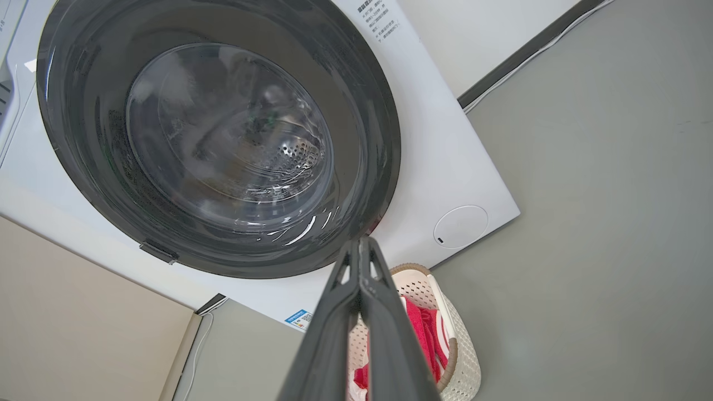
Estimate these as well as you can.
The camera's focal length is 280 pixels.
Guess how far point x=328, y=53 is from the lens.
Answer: 10.6 inches.
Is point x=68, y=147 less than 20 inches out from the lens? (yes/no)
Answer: Yes.
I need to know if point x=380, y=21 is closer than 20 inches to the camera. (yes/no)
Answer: Yes.
